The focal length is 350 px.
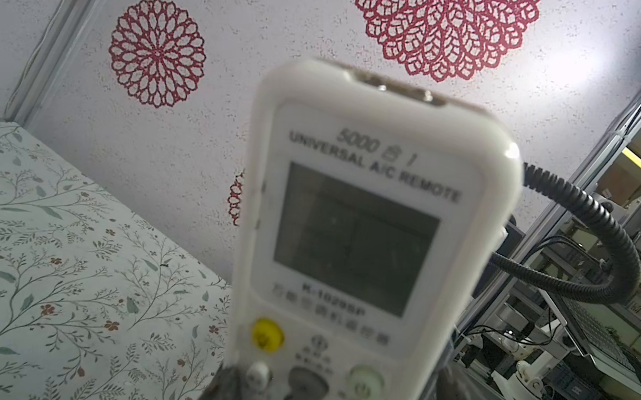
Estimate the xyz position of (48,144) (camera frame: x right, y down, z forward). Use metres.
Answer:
(-0.595, -0.118, 0.810)

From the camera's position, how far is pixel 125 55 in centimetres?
76.2

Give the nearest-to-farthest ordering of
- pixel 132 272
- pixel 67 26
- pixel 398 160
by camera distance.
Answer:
pixel 398 160 < pixel 132 272 < pixel 67 26

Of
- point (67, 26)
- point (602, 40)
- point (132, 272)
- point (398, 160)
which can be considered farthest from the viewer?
point (67, 26)

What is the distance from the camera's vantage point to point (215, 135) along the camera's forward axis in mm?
774

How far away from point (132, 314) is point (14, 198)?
26.3 centimetres

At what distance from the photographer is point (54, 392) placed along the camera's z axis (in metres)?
0.399

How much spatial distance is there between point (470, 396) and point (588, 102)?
83.0 cm

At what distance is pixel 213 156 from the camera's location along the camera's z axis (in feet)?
2.569

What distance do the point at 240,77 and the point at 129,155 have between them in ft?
0.965

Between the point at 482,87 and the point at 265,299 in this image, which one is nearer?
the point at 265,299

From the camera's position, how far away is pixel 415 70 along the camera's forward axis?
0.710 m

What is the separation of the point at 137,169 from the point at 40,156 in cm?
16.5

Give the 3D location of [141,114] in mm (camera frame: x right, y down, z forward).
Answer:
(-382, -176, 781)

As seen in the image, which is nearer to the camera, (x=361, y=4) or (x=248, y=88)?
(x=361, y=4)

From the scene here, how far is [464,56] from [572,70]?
0.219 m

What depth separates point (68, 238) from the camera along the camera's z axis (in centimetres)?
58.7

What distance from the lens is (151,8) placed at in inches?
29.11

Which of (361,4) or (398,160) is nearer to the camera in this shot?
(398,160)

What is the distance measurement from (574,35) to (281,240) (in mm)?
851

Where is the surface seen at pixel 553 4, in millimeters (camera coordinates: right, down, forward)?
(463, -364, 661)

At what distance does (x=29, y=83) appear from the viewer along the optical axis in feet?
2.485

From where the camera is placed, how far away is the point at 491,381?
122.1 cm
